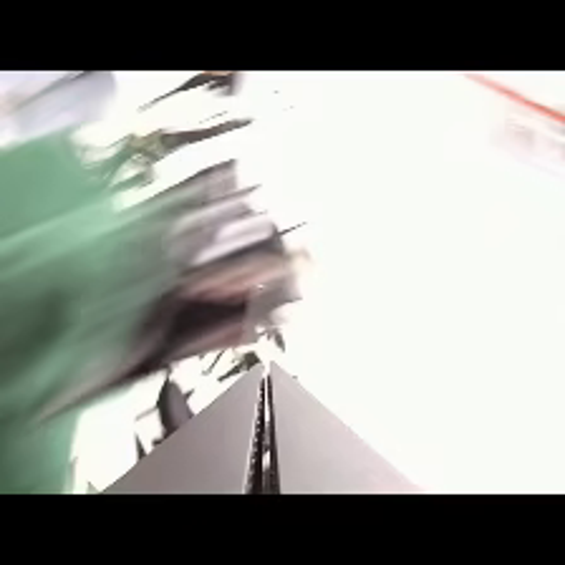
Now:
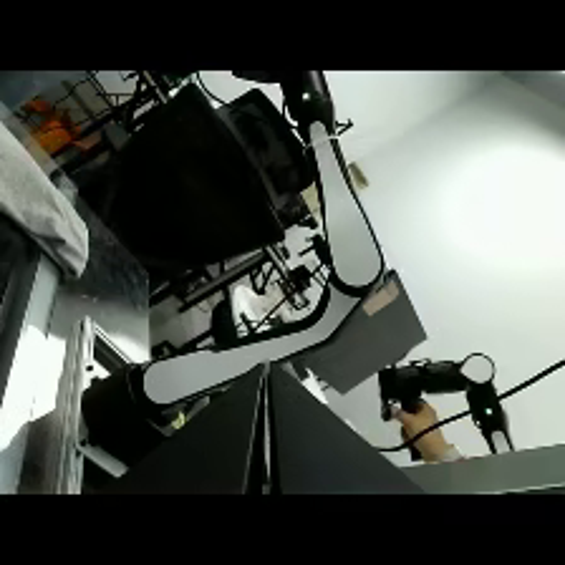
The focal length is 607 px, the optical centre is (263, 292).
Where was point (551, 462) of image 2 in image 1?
out of view
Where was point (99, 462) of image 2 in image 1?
out of view
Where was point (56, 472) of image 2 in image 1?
out of view
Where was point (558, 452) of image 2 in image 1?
out of view
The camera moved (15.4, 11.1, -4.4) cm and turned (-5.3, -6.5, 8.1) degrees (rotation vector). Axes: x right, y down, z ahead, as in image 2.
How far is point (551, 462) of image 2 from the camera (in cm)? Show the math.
Match in image 1: out of view, so can't triangulate
Depth by eye ≈ 42.0 cm
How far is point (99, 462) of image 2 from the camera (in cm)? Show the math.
Match in image 1: out of view, so can't triangulate
Depth by eye ≈ 71.8 cm
